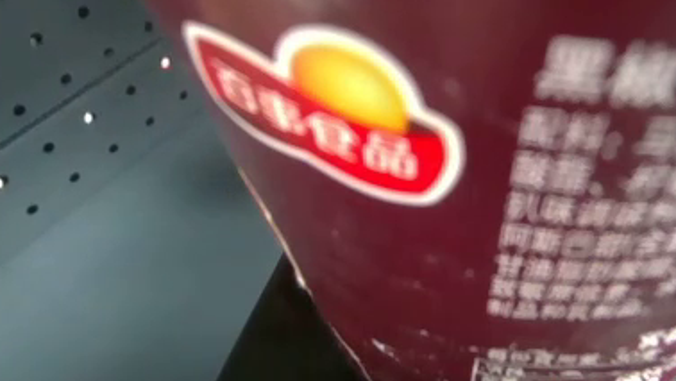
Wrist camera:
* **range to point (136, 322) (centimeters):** 40
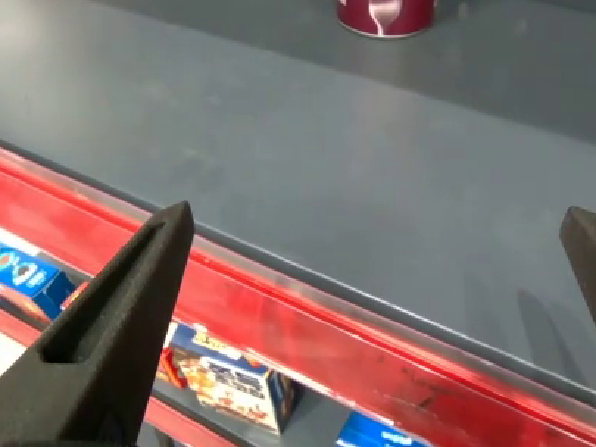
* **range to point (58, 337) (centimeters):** 8
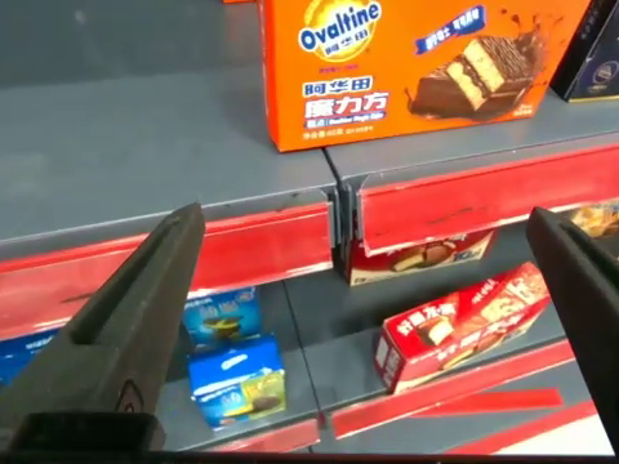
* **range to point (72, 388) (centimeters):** 7
